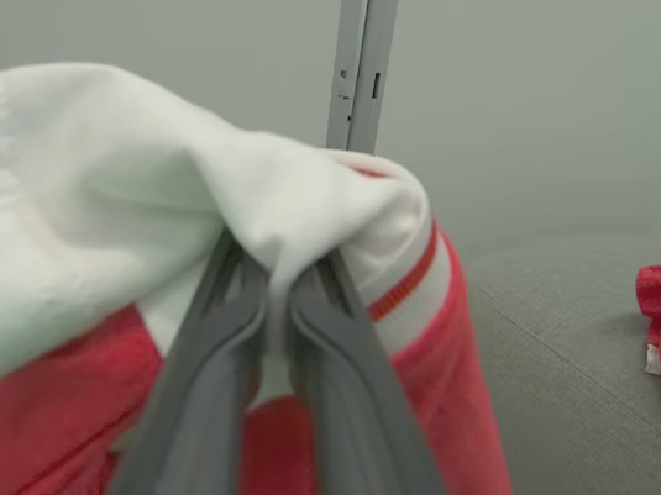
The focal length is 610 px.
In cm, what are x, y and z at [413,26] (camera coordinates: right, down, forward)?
(11.1, -29.8, 80.7)

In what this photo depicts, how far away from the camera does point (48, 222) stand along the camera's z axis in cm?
8.8

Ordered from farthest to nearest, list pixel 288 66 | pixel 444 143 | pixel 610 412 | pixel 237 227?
pixel 444 143 > pixel 288 66 > pixel 610 412 > pixel 237 227

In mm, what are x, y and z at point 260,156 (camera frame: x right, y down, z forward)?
(-10, -14, 89)

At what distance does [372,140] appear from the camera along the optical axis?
0.84 m

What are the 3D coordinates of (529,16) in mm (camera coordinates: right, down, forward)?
(291, -341, 898)

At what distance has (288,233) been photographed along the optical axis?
8.4 centimetres

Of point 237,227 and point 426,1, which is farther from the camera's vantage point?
point 426,1

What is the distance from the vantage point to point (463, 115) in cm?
91.4

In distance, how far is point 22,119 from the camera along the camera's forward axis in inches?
3.53

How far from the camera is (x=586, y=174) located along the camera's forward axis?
1108 millimetres

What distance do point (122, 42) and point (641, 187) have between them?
1.00 m

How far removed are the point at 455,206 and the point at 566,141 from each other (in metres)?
0.23

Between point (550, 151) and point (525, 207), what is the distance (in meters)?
0.10

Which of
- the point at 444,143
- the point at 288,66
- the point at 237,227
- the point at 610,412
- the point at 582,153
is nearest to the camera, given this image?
the point at 237,227

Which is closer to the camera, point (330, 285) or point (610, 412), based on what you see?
point (330, 285)

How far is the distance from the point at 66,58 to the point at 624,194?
39.91 inches

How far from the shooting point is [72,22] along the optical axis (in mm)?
597

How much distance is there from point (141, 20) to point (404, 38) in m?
0.36

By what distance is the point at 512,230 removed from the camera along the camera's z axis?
107.1cm

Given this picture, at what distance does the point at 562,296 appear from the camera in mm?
616

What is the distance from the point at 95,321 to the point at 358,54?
0.76 m

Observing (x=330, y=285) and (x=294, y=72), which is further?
(x=294, y=72)
